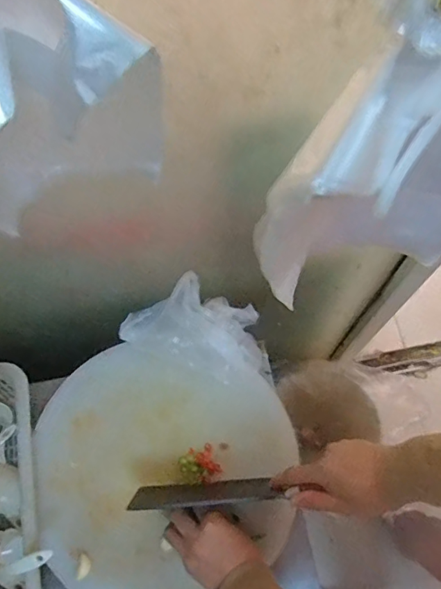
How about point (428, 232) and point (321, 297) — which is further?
point (321, 297)

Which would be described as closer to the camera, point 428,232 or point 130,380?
point 428,232

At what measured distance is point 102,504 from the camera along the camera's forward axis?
23.21 inches

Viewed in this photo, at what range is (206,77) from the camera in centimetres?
35.1

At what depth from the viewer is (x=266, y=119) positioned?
1.309 ft

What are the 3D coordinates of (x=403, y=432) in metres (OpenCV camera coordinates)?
(0.446, 0.340, 1.087)

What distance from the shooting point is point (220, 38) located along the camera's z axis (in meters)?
0.33

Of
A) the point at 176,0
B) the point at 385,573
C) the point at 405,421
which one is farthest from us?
the point at 385,573

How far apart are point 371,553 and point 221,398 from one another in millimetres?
1049

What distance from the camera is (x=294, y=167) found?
36.3cm

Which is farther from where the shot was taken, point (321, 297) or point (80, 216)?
point (321, 297)

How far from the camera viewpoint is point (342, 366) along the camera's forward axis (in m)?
1.13

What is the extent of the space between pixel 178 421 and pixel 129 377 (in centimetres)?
9.6

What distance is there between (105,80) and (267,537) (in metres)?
0.56

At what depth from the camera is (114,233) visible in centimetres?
51.9

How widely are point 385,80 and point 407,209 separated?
0.23 m

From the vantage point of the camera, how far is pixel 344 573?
1292 mm

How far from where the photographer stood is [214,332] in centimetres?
62.2

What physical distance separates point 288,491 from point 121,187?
378mm

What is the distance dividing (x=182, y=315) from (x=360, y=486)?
0.982 feet

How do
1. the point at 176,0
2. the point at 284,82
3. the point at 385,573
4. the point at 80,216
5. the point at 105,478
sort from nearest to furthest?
the point at 176,0 → the point at 284,82 → the point at 80,216 → the point at 105,478 → the point at 385,573

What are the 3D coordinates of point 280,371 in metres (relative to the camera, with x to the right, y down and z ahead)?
(0.145, 0.194, 1.102)

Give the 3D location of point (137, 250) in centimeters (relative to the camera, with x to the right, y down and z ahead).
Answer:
(-10.1, -4.9, 56.6)
